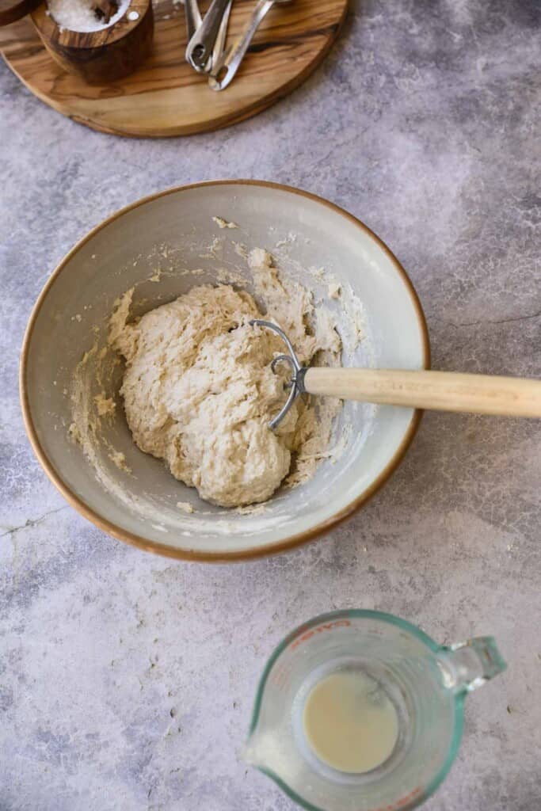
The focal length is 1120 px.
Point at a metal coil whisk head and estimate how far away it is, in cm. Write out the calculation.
Position in the image: (294, 366)
Edge pixels: (275, 324), (280, 421)
Apparent span = √((280 - 275)² + (421 - 324)²) = 97 px
True span ≈ 6.9 cm
Depth = focal length × true span / apparent span = 1120 × 6.9 / 97 = 79.7 cm
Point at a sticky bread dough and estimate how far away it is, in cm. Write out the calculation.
Position in the image: (224, 385)
Edge pixels: (202, 285), (248, 502)
Apparent span = √((248 - 202)² + (502 - 285)²) = 222 px
True span ≈ 16.0 cm
Depth = focal length × true span / apparent span = 1120 × 16.0 / 222 = 80.7 cm
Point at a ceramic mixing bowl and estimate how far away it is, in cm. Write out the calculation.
Position in the image: (169, 272)
Edge pixels: (43, 463), (390, 256)
Apparent span = √((390 - 43)² + (463 - 256)²) = 404 px
True span ≈ 28.2 cm
Depth = focal length × true span / apparent span = 1120 × 28.2 / 404 = 78.2 cm
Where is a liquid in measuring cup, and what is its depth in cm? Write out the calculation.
Position in the image: (350, 721)
Edge pixels: (329, 675), (371, 769)
Apparent span = √((371 - 329)² + (769 - 675)²) = 103 px
True span ≈ 7.0 cm
Depth = focal length × true span / apparent span = 1120 × 7.0 / 103 = 76.1 cm
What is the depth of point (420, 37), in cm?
93.6
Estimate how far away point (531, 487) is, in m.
0.845
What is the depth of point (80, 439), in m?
0.781
